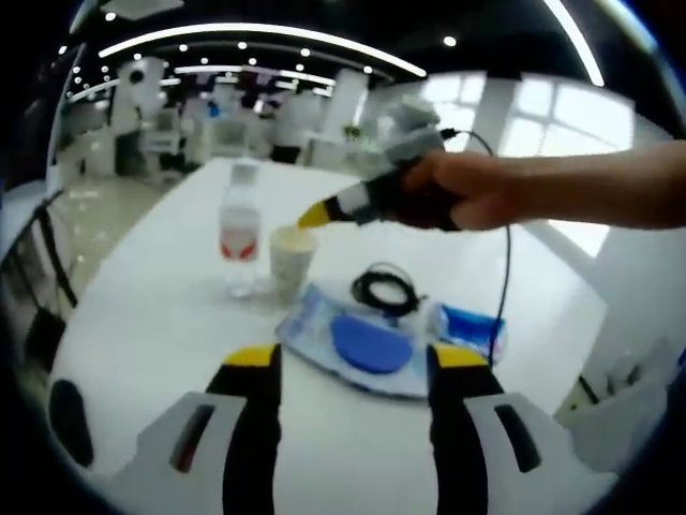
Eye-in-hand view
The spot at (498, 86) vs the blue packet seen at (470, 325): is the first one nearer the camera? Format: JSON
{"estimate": false}
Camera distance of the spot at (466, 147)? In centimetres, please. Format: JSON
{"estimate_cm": 278.7}
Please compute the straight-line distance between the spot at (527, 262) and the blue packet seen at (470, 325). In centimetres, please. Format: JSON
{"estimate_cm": 81.5}
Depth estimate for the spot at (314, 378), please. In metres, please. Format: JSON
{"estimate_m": 0.216}
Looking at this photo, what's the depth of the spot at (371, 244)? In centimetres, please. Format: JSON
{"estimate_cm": 52.0}
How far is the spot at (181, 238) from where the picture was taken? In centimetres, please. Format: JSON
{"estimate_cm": 33.4}
